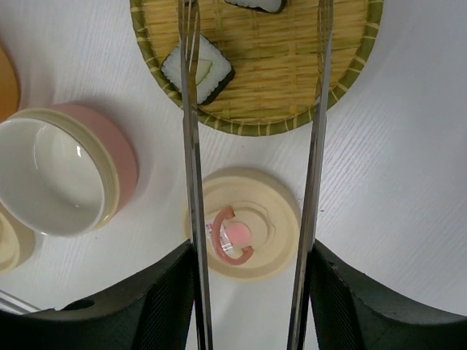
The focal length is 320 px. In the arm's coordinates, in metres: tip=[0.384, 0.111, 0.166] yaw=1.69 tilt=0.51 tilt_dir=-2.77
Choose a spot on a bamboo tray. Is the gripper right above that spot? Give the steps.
Bamboo tray: pixel (271, 49)
Where the gripper would land: (276, 158)
Offset right in the picture ~ -0.006 m
Offset up in the picture ~ 0.088 m
Picture right, in the arm's axes = (cos(yaw), sin(yaw)) = (cos(1.69), sin(1.69)) = (-0.119, 0.993)
Picture up, in the arm's axes = (-sin(yaw), cos(yaw)) = (-0.993, -0.119)
Move = offset right * picture right + offset up * picture up = -0.006 * (-0.119, 0.993) + 0.088 * (-0.993, -0.119) = (-0.087, -0.016) m
Goal = tip + move = (0.384, 0.111) + (-0.087, -0.016) = (0.297, 0.095) m
Distance to move = sqrt((-0.087)**2 + (-0.016)**2) = 0.088 m
Lined up (within 0.02 m)? 0.088 >= 0.02, so no
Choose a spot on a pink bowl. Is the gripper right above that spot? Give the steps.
Pink bowl: pixel (109, 134)
Where the gripper would land: (276, 158)
Offset right in the picture ~ -0.143 m
Offset up in the picture ~ 0.021 m
Picture right, in the arm's axes = (cos(yaw), sin(yaw)) = (cos(1.69), sin(1.69)) = (-0.119, 0.993)
Picture up, in the arm's axes = (-sin(yaw), cos(yaw)) = (-0.993, -0.119)
Move = offset right * picture right + offset up * picture up = -0.143 * (-0.119, 0.993) + 0.021 * (-0.993, -0.119) = (-0.004, -0.144) m
Goal = tip + move = (0.384, 0.111) + (-0.004, -0.144) = (0.380, -0.033) m
Distance to move = sqrt((-0.004)**2 + (-0.144)**2) = 0.144 m
Lined up (within 0.02 m)? 0.144 >= 0.02, so no
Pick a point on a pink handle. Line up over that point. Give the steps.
Pink handle: pixel (225, 214)
Where the gripper would land: (276, 158)
Offset right in the picture ~ -0.043 m
Offset up in the picture ~ -0.050 m
Picture right, in the arm's axes = (cos(yaw), sin(yaw)) = (cos(1.69), sin(1.69)) = (-0.119, 0.993)
Picture up, in the arm's axes = (-sin(yaw), cos(yaw)) = (-0.993, -0.119)
Move = offset right * picture right + offset up * picture up = -0.043 * (-0.119, 0.993) + (-0.050) * (-0.993, -0.119) = (0.055, -0.037) m
Goal = tip + move = (0.384, 0.111) + (0.055, -0.037) = (0.439, 0.074) m
Distance to move = sqrt(0.055**2 + (-0.037)**2) = 0.066 m
Lined up before moving (within 0.02 m)? 0.066 >= 0.02, so no
